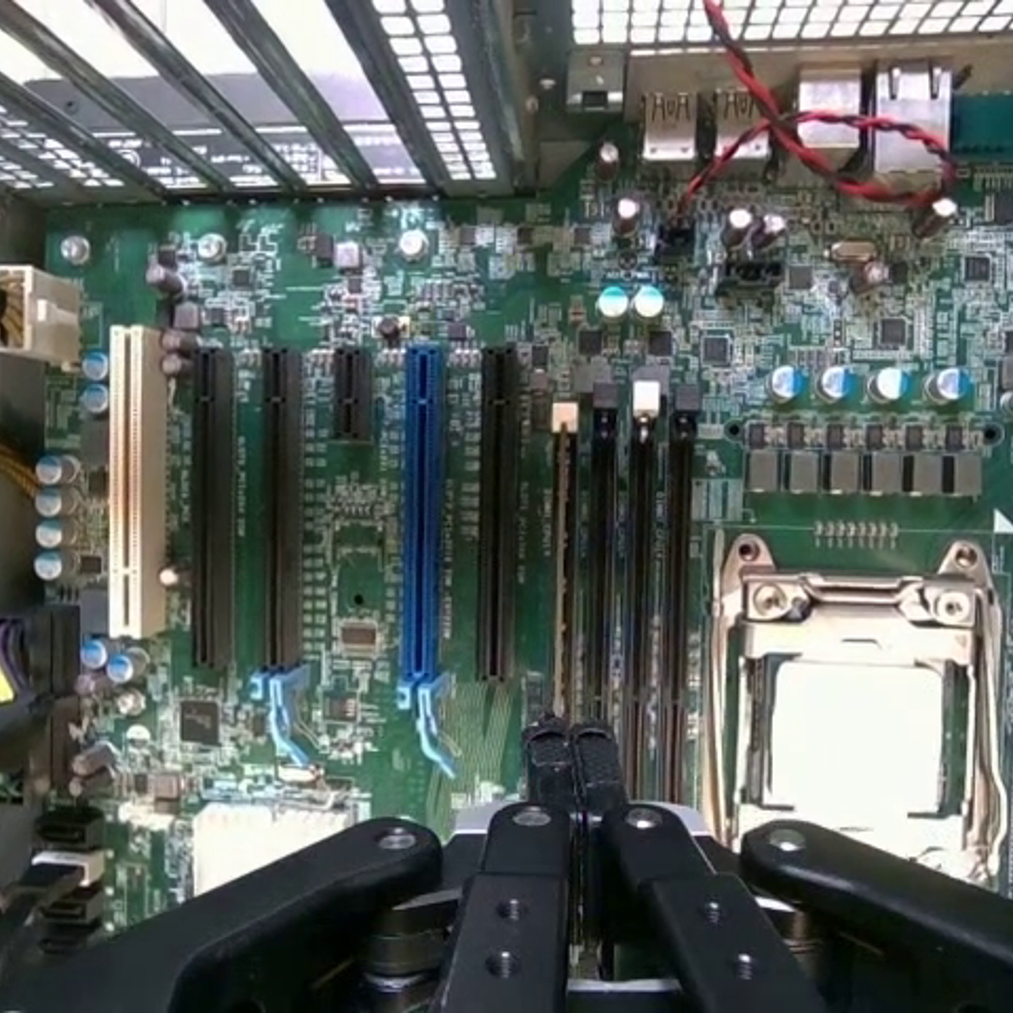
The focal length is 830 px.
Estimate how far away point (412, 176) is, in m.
0.22
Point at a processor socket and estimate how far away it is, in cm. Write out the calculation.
Position in the image: (870, 680)
Opposite edges: (737, 709), (999, 709)
Size in pixels = 999 - 737 = 262 px
Actual size ~ 6.7 cm
Distance = focal length * actual size / size in pixels = 830 * 6.7 / 262 = 21.2 cm
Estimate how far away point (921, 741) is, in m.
0.21
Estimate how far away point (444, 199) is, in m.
0.23
